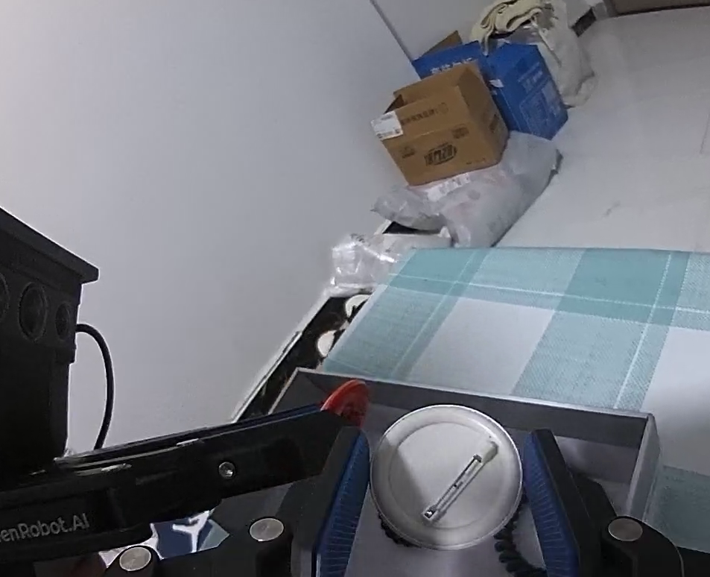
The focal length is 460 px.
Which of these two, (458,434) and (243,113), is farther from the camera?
(243,113)

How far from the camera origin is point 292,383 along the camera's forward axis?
0.791 ft

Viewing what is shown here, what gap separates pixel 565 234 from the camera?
919 millimetres

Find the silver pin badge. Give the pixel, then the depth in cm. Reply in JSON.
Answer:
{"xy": [446, 478], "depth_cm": 11.5}

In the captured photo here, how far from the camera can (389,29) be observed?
1183 millimetres

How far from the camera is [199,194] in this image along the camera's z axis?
3.156ft

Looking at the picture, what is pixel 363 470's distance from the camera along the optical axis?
109 mm

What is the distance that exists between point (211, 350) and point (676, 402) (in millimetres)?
981

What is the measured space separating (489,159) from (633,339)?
912mm

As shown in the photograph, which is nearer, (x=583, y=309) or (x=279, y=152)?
(x=583, y=309)

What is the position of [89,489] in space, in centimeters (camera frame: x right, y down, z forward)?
(-6.4, 4.3, 8.6)

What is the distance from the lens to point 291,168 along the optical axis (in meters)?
1.080

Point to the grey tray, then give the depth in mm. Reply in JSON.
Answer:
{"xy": [647, 443], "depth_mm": 108}

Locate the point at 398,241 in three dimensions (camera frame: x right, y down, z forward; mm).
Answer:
(102, -112, 1101)

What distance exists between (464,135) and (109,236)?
32.09 inches

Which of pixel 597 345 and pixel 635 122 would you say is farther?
pixel 635 122

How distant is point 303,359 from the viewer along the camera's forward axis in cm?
109.1

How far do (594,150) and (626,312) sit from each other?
105.4cm

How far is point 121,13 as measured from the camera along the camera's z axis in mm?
775
